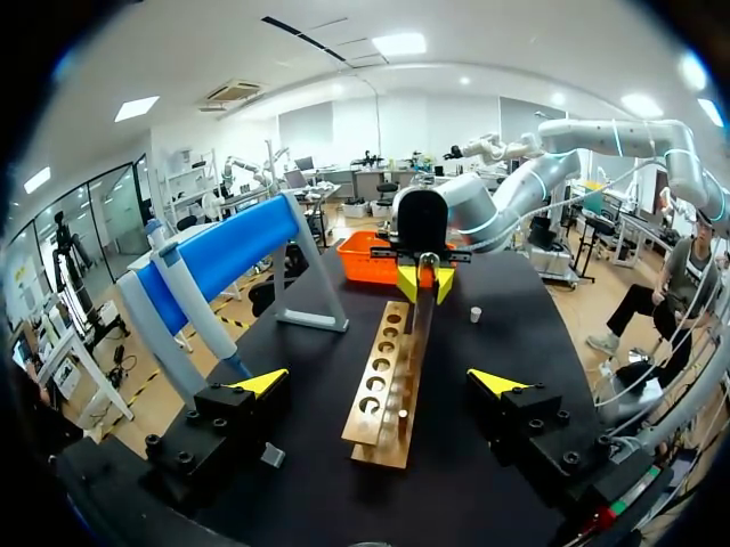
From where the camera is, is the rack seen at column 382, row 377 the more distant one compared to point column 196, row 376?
Yes
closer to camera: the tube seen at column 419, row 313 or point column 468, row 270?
tube seen at column 419, row 313
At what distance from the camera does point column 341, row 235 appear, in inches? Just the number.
125.2
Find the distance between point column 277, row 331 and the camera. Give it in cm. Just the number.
47.3
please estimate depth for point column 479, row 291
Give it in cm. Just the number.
55.7
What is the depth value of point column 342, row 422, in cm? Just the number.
29.9
